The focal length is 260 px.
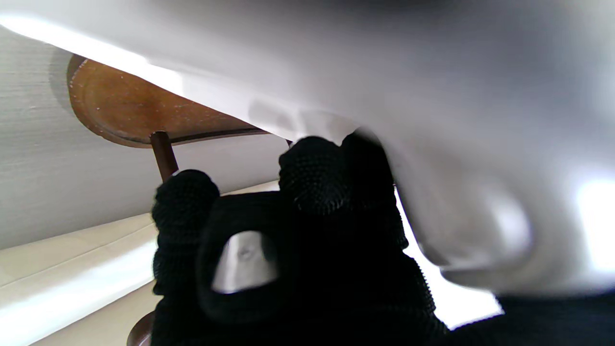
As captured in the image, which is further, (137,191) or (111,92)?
(137,191)

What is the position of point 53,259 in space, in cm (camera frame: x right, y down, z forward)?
(-31.6, 10.8, 31.3)

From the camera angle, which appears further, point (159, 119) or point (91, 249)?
point (91, 249)

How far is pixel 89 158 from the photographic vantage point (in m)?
0.24

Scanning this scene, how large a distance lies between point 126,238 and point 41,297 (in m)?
0.10

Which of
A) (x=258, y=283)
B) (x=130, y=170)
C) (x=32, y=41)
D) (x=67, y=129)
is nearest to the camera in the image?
(x=258, y=283)

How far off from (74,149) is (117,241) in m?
0.17

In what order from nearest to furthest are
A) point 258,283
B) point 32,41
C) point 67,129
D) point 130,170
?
1. point 258,283
2. point 32,41
3. point 67,129
4. point 130,170

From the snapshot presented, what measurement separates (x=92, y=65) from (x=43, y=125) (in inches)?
3.25

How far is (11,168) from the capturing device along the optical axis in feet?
0.69

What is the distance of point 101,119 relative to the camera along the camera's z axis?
0.645 feet

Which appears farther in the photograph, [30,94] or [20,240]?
[20,240]

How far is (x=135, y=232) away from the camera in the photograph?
0.36 meters

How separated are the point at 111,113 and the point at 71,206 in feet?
0.57

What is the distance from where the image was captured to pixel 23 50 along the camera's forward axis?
0.14m

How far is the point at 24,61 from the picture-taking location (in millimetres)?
151

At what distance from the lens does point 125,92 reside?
0.607ft

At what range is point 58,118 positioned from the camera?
0.19 m

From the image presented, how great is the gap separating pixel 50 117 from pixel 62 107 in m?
0.01

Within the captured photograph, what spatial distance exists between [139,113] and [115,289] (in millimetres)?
264

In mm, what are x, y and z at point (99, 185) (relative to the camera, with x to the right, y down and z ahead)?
(-233, 16, 284)

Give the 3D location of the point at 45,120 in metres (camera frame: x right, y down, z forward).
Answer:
(-0.198, -0.037, 0.191)

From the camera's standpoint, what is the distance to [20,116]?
0.588ft
